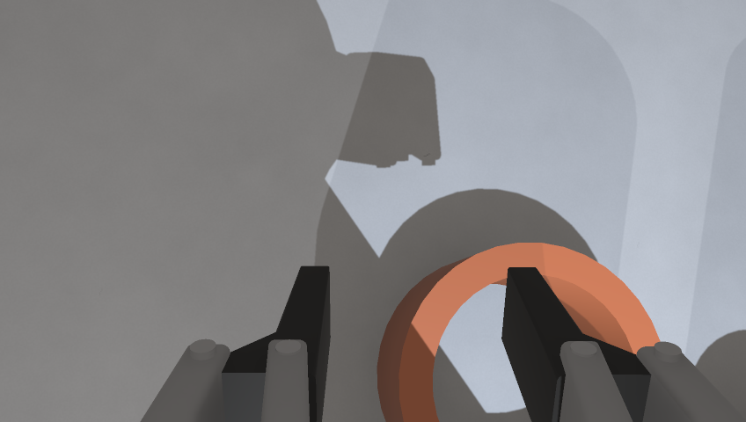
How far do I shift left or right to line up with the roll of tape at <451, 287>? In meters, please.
right by 0.018
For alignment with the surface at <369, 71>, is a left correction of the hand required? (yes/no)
Yes.
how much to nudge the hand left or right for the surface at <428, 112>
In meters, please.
right by 0.015
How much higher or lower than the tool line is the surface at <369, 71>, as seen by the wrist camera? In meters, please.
up by 0.033
